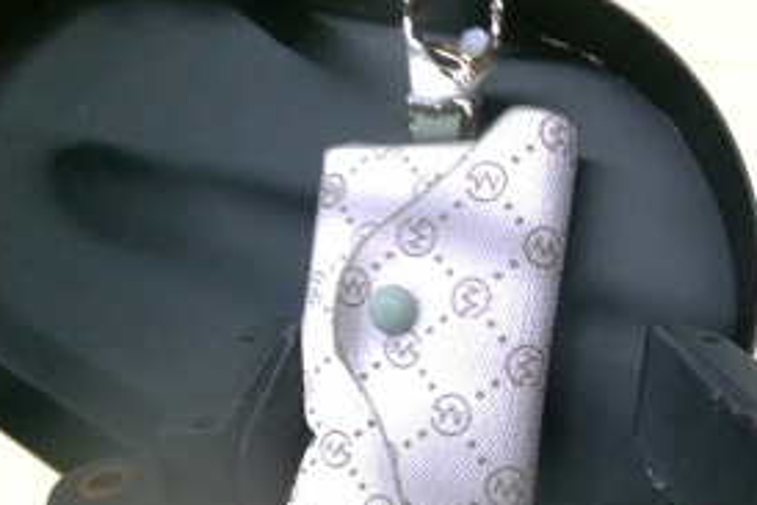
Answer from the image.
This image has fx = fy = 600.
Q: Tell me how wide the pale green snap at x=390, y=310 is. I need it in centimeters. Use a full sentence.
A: The width across the pale green snap at x=390, y=310 works out to 1.1 cm.
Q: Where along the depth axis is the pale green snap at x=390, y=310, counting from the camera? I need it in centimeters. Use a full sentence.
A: The pale green snap at x=390, y=310 lies at roughly 13.1 cm from the camera.
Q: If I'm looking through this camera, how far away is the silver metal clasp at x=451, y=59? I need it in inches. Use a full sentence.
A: The silver metal clasp at x=451, y=59 is at a depth of 5.4 in.
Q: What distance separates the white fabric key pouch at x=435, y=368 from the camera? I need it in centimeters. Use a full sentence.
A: Measured from the camera, the white fabric key pouch at x=435, y=368 is 13.0 cm away.
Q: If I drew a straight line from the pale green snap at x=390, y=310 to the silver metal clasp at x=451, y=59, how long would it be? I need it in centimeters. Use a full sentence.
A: The actual distance between the pale green snap at x=390, y=310 and the silver metal clasp at x=451, y=59 is close to 6.0 cm.
